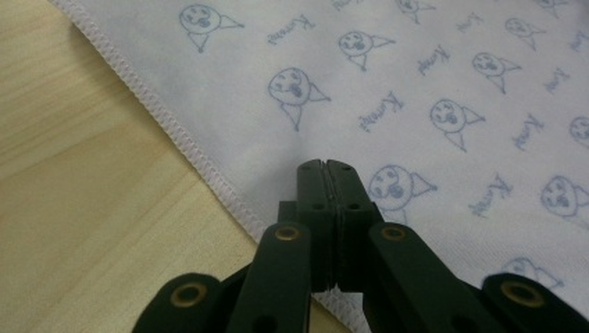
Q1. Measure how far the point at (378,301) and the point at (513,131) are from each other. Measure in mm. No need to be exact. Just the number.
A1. 139

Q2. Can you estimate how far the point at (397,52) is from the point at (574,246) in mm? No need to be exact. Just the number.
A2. 117

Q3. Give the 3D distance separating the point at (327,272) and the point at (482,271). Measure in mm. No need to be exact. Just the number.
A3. 60

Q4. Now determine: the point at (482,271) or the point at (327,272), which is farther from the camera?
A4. point at (482,271)

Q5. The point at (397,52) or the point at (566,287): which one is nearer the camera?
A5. point at (566,287)

